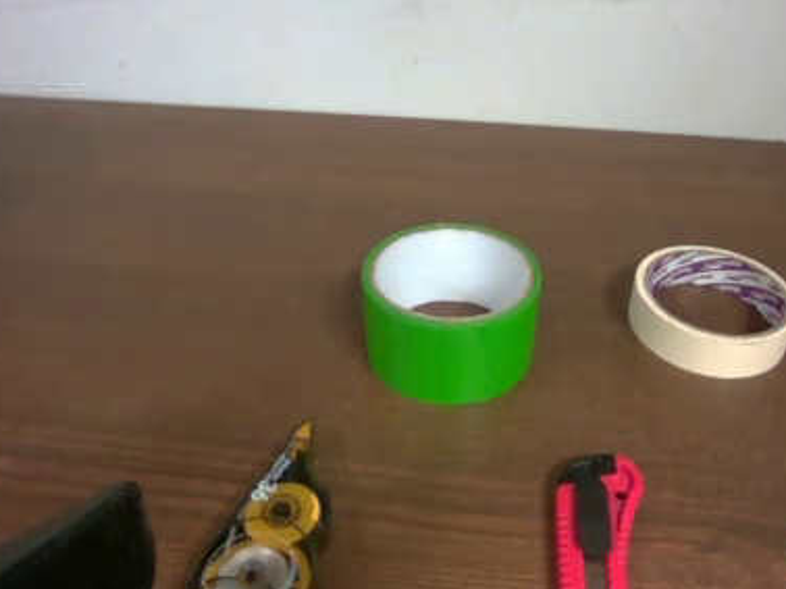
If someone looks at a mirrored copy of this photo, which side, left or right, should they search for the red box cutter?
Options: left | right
left
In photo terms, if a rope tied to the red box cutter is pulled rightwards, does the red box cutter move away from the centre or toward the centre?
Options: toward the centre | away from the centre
away from the centre
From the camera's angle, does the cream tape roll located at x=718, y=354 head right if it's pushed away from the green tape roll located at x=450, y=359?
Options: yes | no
yes
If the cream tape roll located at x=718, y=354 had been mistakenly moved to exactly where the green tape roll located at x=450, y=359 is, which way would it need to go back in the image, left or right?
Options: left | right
right
